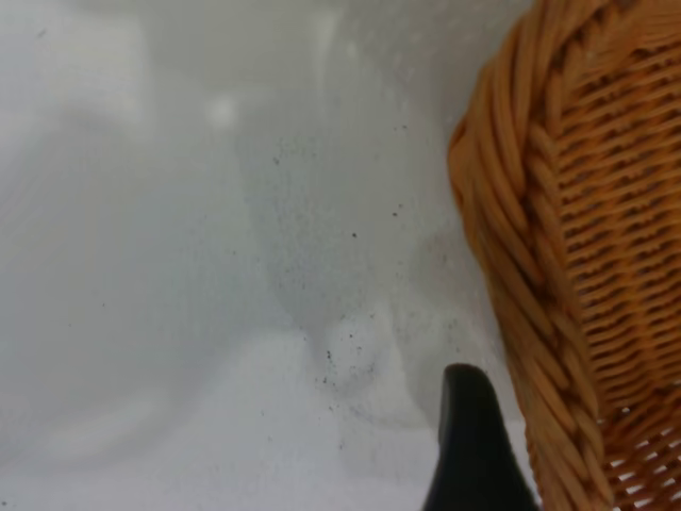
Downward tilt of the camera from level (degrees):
69
